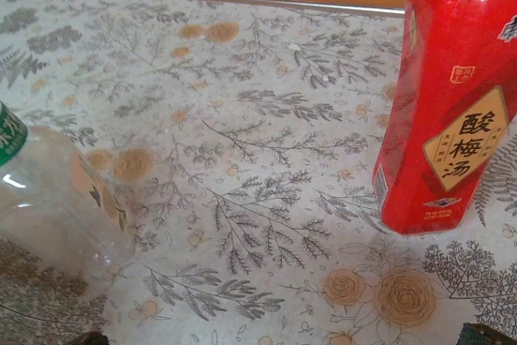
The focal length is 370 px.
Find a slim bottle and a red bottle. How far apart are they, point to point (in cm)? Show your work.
Slim bottle: pixel (33, 183), depth ≈ 20.1 cm
Red bottle: pixel (454, 108), depth ≈ 16.2 cm
Offset in the image plane ≈ 21.8 cm
Depth offset = 20.1 − 16.2 = 3.9 cm
Straight-line distance = √(offset in the image plane² + depth offset²) = √(21.8² + 3.9²) = 22.1 cm
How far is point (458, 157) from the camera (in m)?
0.19
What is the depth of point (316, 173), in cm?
30.5
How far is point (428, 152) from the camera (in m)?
0.19
